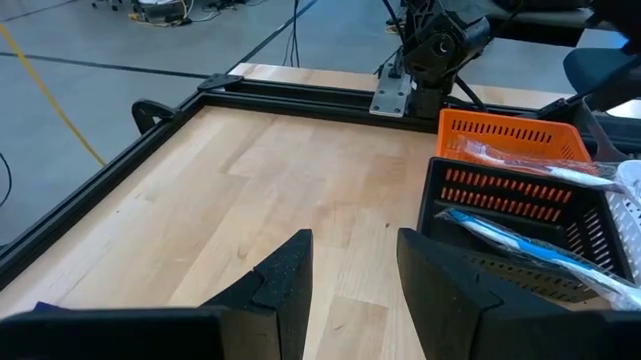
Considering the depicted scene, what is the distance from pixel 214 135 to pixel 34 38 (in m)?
4.465

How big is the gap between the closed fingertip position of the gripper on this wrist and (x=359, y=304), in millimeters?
192

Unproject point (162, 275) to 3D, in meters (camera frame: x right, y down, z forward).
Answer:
(-0.151, 0.087, 0.303)

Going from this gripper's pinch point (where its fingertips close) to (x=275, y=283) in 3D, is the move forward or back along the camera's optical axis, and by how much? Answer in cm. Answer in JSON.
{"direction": "back", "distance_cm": 4.1}

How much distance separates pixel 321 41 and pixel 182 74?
4.380 feet

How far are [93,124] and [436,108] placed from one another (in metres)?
2.396

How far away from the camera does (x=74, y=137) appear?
6.651 ft

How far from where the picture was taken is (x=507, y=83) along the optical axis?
7.597 ft

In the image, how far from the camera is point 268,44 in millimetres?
3132

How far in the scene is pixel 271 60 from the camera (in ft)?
9.262

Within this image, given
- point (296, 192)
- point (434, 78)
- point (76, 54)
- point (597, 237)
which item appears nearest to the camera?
point (597, 237)

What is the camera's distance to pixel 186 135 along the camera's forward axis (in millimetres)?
477

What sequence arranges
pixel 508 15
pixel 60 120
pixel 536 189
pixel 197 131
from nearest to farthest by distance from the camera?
pixel 536 189 → pixel 197 131 → pixel 508 15 → pixel 60 120

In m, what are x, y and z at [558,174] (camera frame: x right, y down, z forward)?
(0.218, -0.008, 0.298)

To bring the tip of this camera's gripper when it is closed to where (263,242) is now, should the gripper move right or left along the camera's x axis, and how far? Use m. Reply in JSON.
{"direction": "left", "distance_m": 0.070}

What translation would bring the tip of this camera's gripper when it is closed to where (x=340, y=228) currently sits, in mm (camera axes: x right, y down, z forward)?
(8, 29, 233)

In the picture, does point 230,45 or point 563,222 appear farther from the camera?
point 230,45

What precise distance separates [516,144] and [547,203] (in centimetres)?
10.9

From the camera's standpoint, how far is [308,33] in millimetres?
3352

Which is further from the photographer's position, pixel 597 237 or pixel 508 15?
pixel 508 15

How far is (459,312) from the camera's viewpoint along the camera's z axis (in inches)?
2.62

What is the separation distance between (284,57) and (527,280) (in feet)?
9.531

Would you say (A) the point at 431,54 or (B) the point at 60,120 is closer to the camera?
(A) the point at 431,54

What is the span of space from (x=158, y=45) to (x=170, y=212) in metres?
3.525

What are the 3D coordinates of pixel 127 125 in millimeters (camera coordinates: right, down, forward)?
(-1282, -379, 2112)

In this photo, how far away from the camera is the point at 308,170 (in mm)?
413

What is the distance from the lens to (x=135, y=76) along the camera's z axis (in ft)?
8.831
